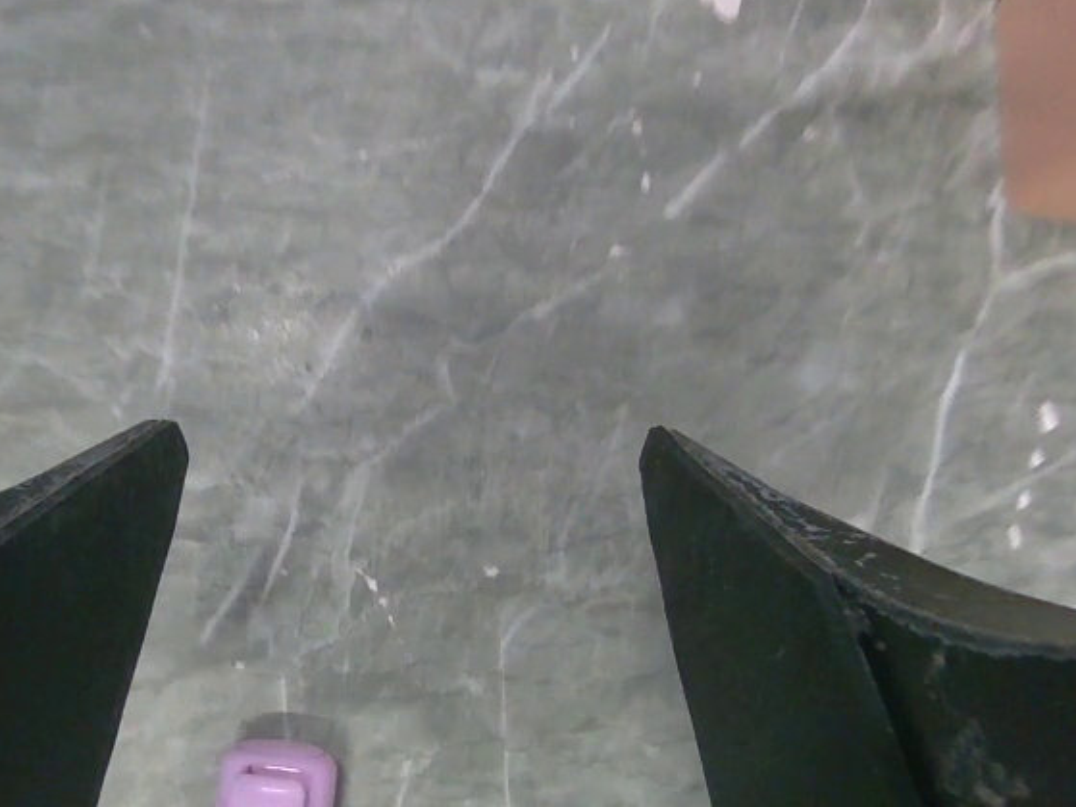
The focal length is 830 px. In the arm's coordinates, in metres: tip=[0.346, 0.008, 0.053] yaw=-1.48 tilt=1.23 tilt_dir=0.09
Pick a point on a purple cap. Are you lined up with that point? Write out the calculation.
Purple cap: at (280, 767)
Spot straight below the gripper: (420, 490)
Offset right in the image: about -0.026 m
Offset up in the image: about -0.057 m
Image right, in the arm's axes = (cos(yaw), sin(yaw)) = (cos(-1.48), sin(-1.48)) = (0.091, -0.996)
Image up, in the arm's axes = (-sin(yaw), cos(yaw)) = (0.996, 0.091)
Move = offset right * image right + offset up * image up = -0.026 * (0.091, -0.996) + (-0.057) * (0.996, 0.091) = (-0.059, 0.021) m
Goal = tip + move = (0.346, 0.008) + (-0.059, 0.021) = (0.287, 0.029) m
Distance to move = sqrt((-0.059)^2 + 0.021^2) = 0.063 m
Lined up (within 0.02 m)? 0.063 >= 0.02, so no
